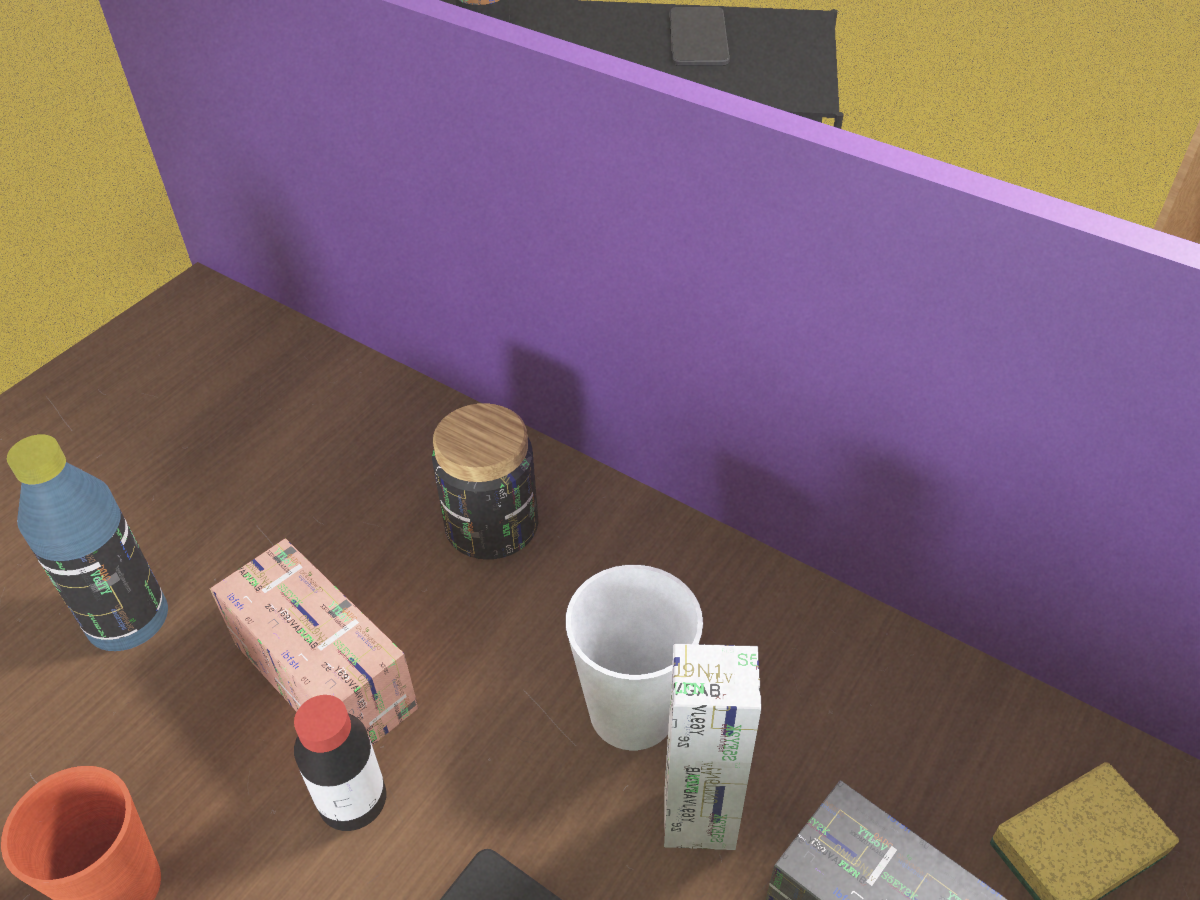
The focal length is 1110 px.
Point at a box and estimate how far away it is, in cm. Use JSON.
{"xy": [710, 743], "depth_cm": 58.7}
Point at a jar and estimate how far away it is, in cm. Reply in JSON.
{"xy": [485, 480], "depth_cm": 77.2}
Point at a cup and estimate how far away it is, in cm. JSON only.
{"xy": [630, 641], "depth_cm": 74.2}
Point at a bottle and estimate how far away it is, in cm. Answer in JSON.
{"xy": [85, 547], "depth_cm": 71.0}
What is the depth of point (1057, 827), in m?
0.666
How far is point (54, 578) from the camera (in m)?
0.730
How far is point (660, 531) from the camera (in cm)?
85.6
